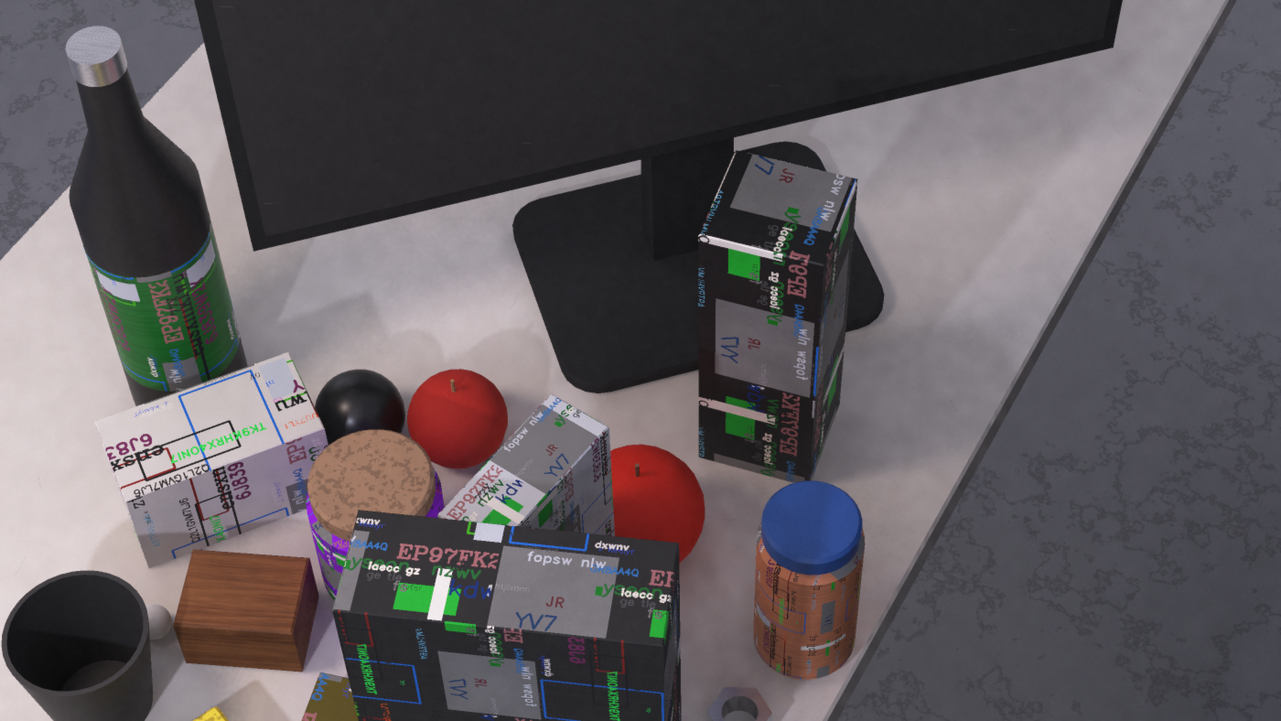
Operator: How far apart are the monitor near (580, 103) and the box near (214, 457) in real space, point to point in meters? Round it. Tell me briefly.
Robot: Close to 0.3 metres.
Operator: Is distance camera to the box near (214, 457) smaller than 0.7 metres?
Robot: No
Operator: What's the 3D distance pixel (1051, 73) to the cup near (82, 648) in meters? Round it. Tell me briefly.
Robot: Somewhere around 0.8 metres.
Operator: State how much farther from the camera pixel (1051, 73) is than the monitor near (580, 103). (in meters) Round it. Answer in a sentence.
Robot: It's 0.3 metres farther away.
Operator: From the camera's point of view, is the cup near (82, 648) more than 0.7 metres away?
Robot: Yes
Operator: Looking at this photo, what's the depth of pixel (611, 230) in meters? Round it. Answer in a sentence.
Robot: That's 1.5 metres.
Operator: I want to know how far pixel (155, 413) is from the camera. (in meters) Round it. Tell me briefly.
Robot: Close to 1.4 metres.
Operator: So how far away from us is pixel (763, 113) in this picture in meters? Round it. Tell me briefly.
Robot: 1.4 metres, roughly.
